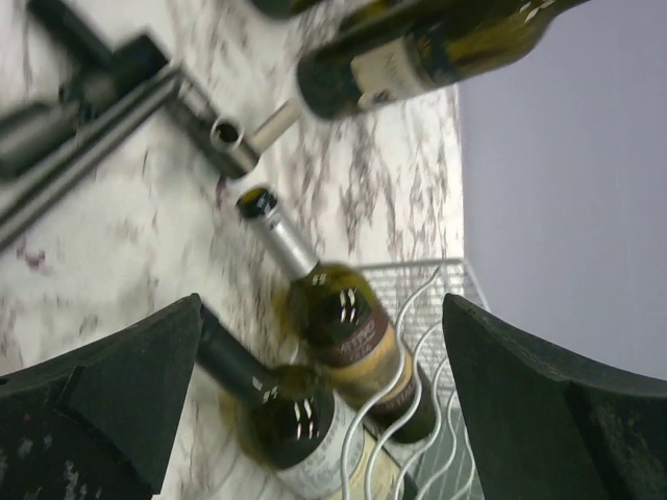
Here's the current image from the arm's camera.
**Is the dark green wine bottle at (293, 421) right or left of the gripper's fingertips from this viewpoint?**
Left

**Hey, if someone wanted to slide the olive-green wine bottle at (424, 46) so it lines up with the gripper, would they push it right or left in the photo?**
Left

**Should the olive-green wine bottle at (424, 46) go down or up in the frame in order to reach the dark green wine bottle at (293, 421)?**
Down

